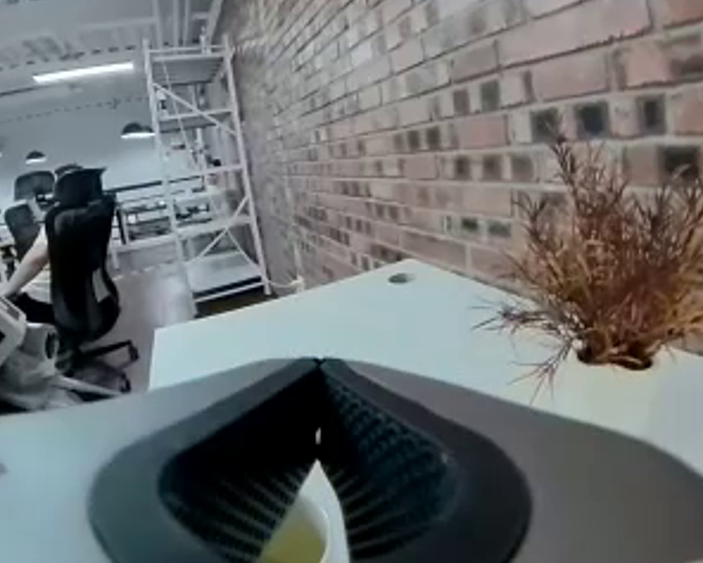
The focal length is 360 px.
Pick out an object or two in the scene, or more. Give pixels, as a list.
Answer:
- cup (283, 561)

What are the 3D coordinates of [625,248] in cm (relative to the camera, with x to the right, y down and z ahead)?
(20.0, -1.4, 23.3)

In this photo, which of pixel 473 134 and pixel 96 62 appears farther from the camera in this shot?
pixel 96 62

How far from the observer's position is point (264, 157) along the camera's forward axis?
1950mm

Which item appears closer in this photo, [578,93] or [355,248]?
[578,93]

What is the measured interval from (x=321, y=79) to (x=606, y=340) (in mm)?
1085

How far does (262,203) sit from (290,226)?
62.2cm

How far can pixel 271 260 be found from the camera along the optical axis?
2460 millimetres

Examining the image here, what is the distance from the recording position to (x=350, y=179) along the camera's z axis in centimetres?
106.8

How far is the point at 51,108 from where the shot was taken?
289.1 centimetres

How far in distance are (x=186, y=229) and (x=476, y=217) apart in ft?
8.406

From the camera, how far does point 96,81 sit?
296.7 centimetres

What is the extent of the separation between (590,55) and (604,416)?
415mm

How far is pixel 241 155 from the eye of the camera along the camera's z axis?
2378 mm

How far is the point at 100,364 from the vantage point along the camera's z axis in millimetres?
1851

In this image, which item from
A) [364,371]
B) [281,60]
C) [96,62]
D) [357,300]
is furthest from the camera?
[96,62]

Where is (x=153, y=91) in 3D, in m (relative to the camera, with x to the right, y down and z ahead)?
(-1.388, -1.264, 2.026)

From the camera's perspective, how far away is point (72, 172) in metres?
1.359
